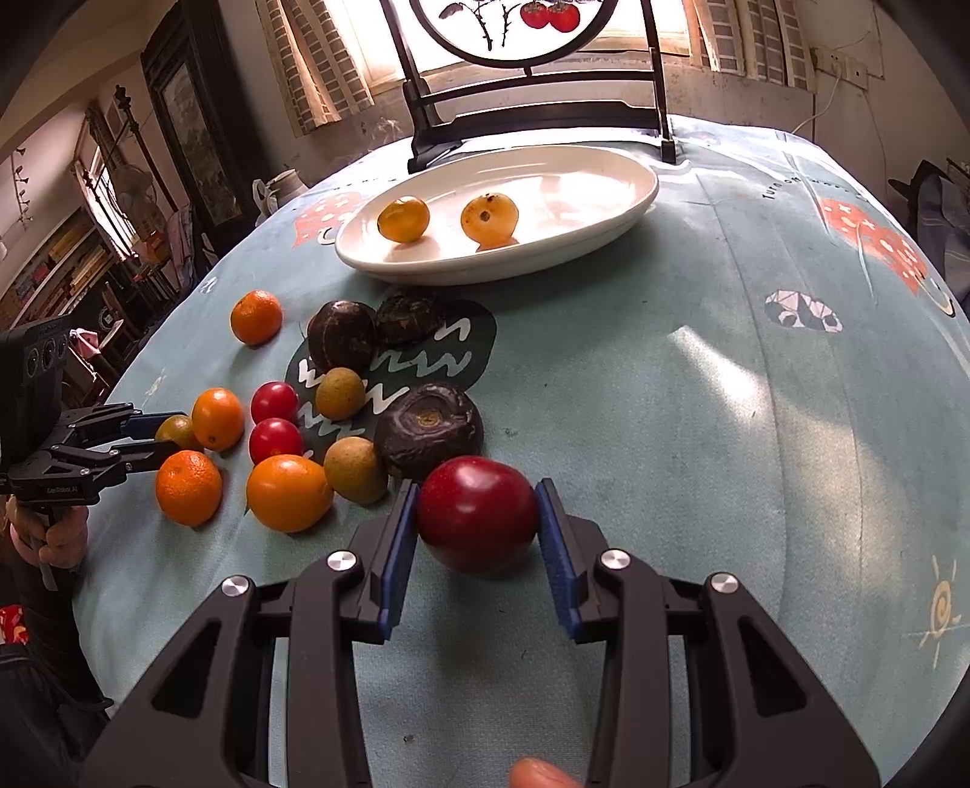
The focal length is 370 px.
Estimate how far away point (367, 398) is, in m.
0.194
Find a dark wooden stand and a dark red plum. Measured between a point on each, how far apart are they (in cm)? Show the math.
Dark wooden stand: pixel (533, 122), depth ≈ 40.7 cm
Dark red plum: pixel (476, 516), depth ≈ 10.0 cm
Difference across the image ≈ 41.4 cm
Depth difference = 40.7 - 10.0 = 30.7 cm
Distance = √(difference across the image² + depth difference²) = √(41.4² + 30.7²) = 51.5 cm
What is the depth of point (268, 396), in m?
0.184
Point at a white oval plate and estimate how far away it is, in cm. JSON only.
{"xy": [485, 270], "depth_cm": 18.5}
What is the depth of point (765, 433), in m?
0.118
